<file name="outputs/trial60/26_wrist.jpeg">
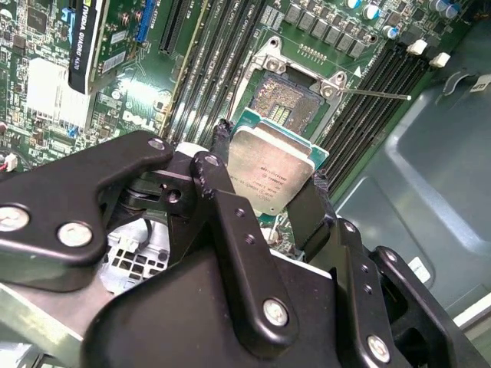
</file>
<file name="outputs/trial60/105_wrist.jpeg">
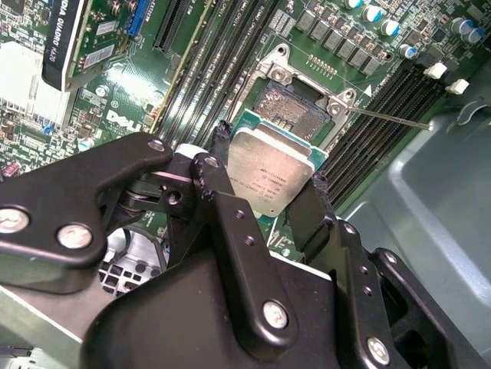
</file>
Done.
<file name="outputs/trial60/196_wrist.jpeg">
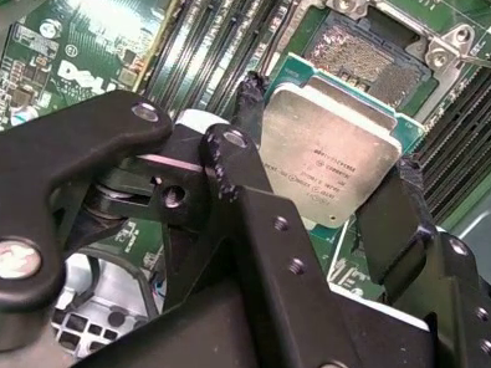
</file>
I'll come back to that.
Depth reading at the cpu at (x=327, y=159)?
15.0 centimeters
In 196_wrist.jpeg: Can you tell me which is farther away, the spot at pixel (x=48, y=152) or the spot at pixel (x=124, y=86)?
the spot at pixel (x=124, y=86)
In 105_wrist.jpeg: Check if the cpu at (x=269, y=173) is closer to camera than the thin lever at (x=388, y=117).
yes
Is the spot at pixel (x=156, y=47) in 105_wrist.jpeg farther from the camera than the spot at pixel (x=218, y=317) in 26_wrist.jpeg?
yes
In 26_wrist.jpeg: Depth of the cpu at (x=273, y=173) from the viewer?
14.6 centimeters
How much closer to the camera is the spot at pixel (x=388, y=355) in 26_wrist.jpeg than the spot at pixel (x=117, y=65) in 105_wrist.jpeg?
13.2 centimeters
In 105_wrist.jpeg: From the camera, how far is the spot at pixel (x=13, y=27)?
18.7 centimeters
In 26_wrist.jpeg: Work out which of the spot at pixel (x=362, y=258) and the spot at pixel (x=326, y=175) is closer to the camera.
the spot at pixel (x=362, y=258)
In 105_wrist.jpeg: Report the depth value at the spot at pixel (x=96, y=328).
5.4 centimeters
